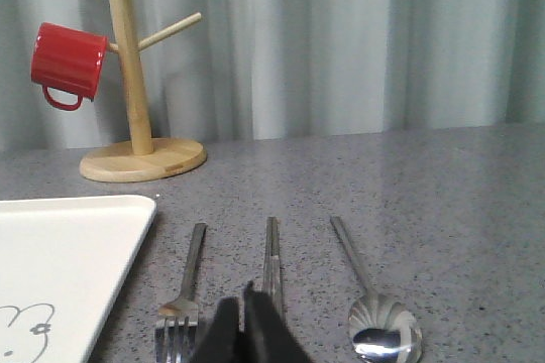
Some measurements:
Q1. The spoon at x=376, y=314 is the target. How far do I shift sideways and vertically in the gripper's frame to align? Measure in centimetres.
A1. 7.5 centimetres to the right, 9.0 centimetres down

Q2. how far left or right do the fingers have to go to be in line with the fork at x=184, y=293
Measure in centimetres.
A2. 3.8 centimetres to the left

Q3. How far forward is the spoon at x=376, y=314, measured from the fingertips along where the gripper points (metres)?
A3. 0.142 metres

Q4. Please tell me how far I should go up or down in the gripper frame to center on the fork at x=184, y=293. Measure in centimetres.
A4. 10.2 centimetres down

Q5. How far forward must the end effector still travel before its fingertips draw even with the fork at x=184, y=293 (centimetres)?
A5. 18.1 centimetres

